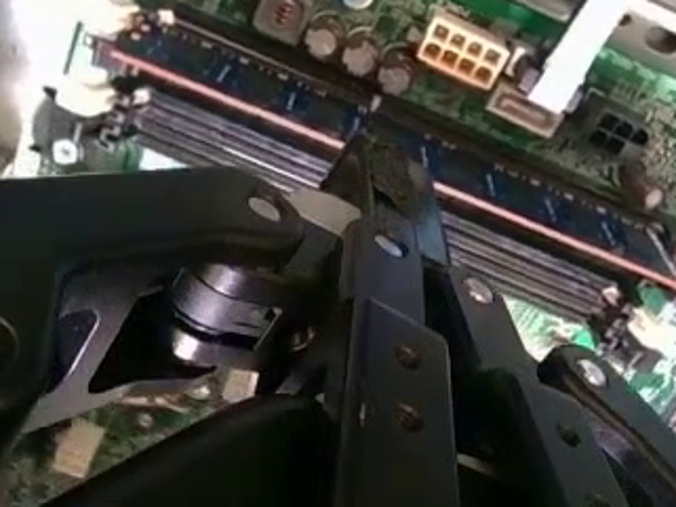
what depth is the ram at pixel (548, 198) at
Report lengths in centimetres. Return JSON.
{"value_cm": 19.0}
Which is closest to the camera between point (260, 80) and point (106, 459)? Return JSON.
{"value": "point (260, 80)"}
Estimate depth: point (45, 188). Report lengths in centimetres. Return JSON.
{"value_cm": 9.1}
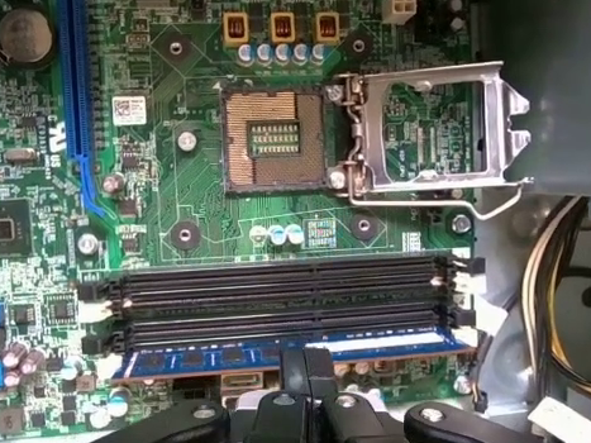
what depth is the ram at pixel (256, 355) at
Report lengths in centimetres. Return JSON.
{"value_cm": 19.4}
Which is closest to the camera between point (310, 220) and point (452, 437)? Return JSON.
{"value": "point (452, 437)"}
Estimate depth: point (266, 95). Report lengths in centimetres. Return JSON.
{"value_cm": 20.3}
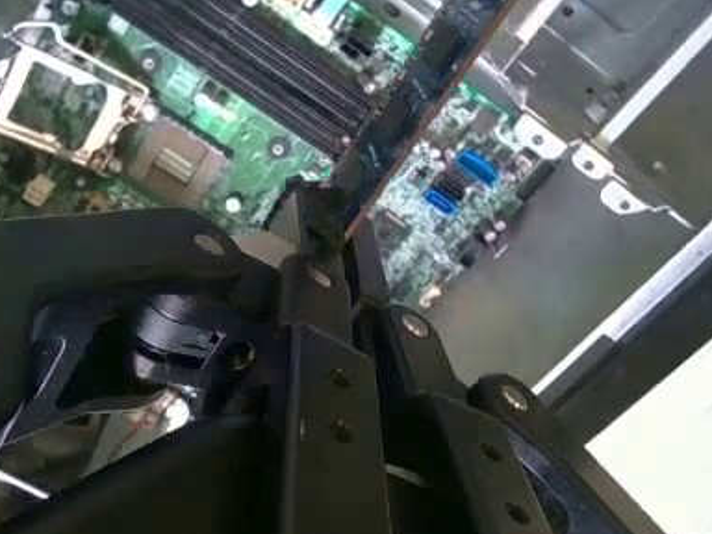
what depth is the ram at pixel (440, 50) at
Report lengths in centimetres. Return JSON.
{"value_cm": 14.4}
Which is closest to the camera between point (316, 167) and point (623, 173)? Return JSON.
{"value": "point (623, 173)"}
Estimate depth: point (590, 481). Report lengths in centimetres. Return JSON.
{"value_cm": 10.5}
